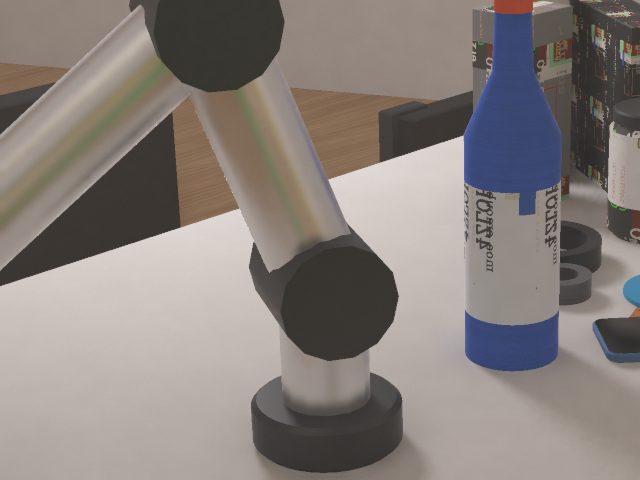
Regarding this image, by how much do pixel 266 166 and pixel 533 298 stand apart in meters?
0.30

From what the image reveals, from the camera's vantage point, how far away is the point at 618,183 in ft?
4.94

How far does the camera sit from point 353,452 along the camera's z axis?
1.10 m

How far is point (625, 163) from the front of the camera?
1.49m

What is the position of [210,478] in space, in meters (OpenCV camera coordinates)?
(-0.077, 0.168, 1.108)

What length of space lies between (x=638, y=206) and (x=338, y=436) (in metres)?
0.52

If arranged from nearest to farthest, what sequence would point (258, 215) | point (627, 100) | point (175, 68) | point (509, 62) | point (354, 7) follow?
point (175, 68)
point (258, 215)
point (509, 62)
point (627, 100)
point (354, 7)

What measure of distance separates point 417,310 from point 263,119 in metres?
0.40

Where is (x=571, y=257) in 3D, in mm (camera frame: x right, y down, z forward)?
(229, 16, 1427)

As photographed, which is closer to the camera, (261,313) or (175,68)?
(175,68)

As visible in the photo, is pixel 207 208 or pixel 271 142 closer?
pixel 271 142

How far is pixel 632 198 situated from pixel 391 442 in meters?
0.48

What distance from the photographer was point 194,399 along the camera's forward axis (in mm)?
1229

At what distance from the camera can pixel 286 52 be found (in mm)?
4643

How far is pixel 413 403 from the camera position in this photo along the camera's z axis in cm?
120.8

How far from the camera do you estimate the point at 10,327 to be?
1379 millimetres

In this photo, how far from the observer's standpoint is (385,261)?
1497 mm
